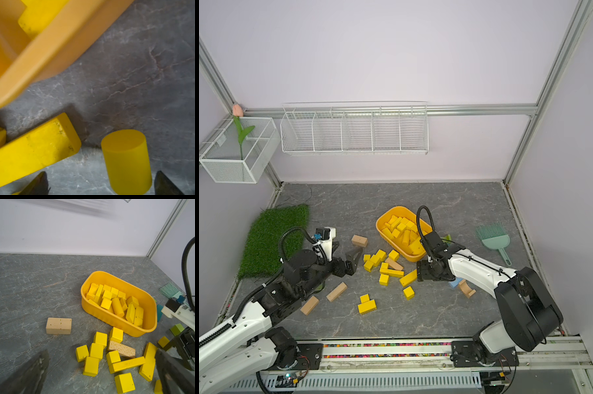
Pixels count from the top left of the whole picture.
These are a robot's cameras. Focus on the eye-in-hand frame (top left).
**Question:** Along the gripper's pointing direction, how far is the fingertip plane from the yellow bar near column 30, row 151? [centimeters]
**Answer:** About 1.6 cm, forward only.

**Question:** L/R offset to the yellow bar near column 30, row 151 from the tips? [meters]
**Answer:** From here, 0.055 m to the left.

